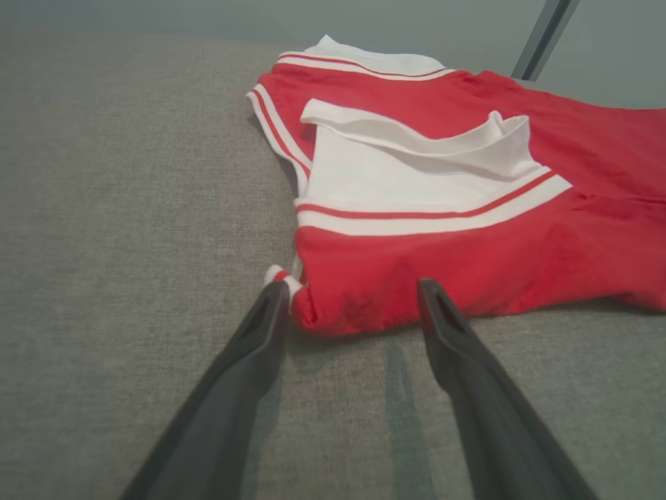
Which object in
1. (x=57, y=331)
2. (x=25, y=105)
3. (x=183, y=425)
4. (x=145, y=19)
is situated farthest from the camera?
(x=145, y=19)

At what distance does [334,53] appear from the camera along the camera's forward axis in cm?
30.8

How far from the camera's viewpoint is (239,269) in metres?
0.139

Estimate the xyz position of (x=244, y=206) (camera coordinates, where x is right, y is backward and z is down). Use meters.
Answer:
(-0.040, -0.160, -0.020)

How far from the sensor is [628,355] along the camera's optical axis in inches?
5.47

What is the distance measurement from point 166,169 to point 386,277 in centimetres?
11.9

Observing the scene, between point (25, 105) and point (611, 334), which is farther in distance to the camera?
point (25, 105)

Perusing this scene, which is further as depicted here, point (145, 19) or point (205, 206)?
point (145, 19)

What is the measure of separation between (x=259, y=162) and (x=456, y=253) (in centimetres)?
10.9

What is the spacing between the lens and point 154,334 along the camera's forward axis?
120 millimetres

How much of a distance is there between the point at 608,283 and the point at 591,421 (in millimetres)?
58

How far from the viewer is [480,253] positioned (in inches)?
5.48

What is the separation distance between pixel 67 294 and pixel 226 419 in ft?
0.310

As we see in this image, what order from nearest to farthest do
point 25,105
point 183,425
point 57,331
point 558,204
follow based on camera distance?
point 183,425, point 57,331, point 558,204, point 25,105

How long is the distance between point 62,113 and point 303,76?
14.3 centimetres

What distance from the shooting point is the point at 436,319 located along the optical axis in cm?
8.6

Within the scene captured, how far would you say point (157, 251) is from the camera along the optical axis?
5.50 inches

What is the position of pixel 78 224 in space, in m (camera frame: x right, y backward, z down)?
(-0.102, -0.144, -0.010)

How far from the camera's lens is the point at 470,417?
6.7cm

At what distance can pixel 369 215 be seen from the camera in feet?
0.480

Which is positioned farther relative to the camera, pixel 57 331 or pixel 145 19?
pixel 145 19

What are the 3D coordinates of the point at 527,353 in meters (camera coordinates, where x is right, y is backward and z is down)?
(0.078, -0.133, 0.042)

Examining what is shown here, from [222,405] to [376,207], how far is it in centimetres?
10.4
